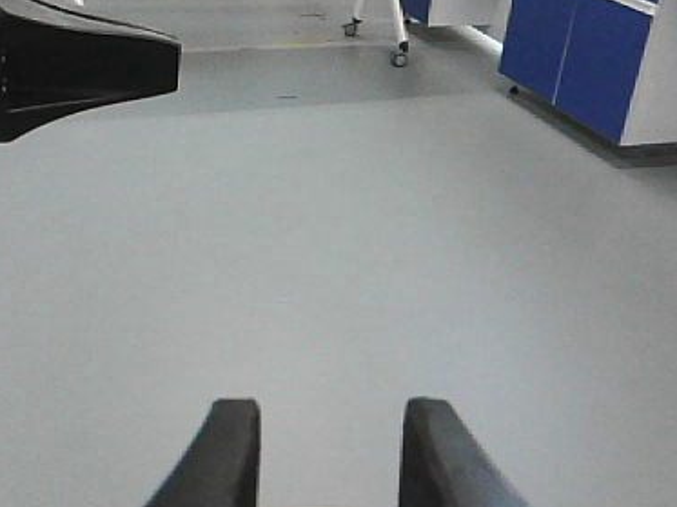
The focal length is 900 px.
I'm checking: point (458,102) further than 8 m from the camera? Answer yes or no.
No.
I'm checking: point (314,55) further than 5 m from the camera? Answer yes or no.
No.
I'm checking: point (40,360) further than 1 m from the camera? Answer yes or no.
Yes.
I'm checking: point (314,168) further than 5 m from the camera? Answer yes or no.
No.
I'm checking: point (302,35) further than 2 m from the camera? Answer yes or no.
Yes.
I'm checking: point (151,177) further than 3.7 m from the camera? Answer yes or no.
No.
